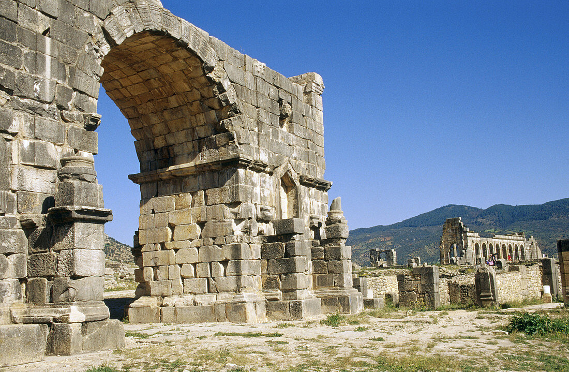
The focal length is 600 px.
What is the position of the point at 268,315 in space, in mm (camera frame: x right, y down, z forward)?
(-317, 2608, 12039)

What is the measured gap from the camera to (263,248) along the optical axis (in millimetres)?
12398

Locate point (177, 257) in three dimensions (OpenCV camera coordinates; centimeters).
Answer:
(-223, 149, 1247)

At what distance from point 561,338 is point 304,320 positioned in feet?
15.1

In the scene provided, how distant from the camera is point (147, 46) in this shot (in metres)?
11.5

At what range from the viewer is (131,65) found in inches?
486

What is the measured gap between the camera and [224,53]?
12586mm

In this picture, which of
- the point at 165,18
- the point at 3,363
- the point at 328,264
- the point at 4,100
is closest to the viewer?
the point at 3,363

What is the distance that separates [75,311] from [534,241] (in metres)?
61.6

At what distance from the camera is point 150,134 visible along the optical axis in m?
13.4

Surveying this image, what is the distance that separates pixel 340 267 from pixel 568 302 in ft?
19.4

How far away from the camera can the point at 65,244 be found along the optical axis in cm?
767

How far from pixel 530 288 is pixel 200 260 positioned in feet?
52.6

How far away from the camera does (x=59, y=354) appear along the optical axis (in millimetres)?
7332

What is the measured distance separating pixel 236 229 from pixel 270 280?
127 centimetres

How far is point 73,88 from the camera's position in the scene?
29.0ft

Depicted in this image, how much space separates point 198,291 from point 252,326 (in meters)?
1.89

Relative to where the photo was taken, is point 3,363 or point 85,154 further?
point 85,154

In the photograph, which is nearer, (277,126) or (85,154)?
(85,154)

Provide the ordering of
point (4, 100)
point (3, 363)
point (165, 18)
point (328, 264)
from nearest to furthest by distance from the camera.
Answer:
1. point (3, 363)
2. point (4, 100)
3. point (165, 18)
4. point (328, 264)

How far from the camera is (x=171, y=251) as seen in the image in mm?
12578

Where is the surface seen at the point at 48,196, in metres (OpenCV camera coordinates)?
(-3.23, 0.15, 8.23)

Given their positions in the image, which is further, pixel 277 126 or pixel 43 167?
pixel 277 126
